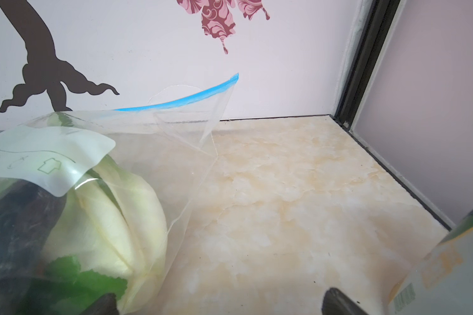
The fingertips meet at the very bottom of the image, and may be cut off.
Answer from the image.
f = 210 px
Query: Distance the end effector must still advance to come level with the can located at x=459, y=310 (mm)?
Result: 11 mm.
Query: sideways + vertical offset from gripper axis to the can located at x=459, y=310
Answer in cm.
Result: 13.3 cm to the right, 2.5 cm down.
